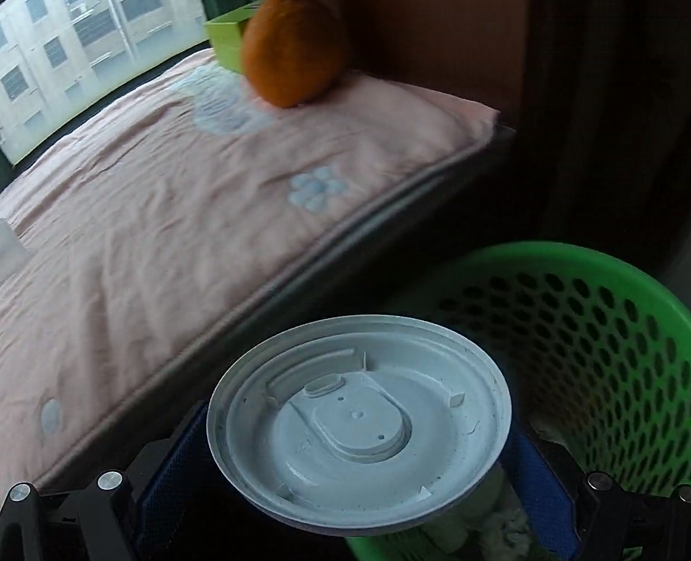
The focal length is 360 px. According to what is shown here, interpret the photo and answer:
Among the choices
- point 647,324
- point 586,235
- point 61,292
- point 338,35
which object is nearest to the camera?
point 647,324

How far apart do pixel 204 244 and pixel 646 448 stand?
1.227 feet

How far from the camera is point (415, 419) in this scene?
101 millimetres

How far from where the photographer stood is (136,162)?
336 millimetres

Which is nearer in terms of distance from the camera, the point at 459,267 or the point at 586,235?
the point at 459,267

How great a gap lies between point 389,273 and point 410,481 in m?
0.165

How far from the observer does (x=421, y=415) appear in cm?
10.2

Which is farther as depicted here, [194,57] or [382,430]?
[194,57]

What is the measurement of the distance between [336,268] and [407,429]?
12.0 centimetres

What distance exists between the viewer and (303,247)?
0.201 meters

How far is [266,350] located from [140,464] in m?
0.058

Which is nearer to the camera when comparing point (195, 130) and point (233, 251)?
point (233, 251)

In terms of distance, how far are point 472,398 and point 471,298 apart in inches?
7.01

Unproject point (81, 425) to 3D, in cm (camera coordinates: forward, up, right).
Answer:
(15.3, -7.9, -15.2)

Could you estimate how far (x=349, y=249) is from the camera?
0.672 ft

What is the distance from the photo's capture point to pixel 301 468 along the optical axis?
0.091 m

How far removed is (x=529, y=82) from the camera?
0.719 feet

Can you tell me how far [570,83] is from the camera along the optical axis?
0.235 metres

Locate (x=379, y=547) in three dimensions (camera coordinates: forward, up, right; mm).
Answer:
(143, -132, 16)

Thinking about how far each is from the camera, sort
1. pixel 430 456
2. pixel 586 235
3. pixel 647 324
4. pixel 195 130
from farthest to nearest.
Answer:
pixel 586 235, pixel 195 130, pixel 647 324, pixel 430 456

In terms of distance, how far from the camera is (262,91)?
31.3cm

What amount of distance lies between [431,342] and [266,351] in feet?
0.185

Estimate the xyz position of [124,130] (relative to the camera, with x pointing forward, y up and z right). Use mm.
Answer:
(427, 227, -325)
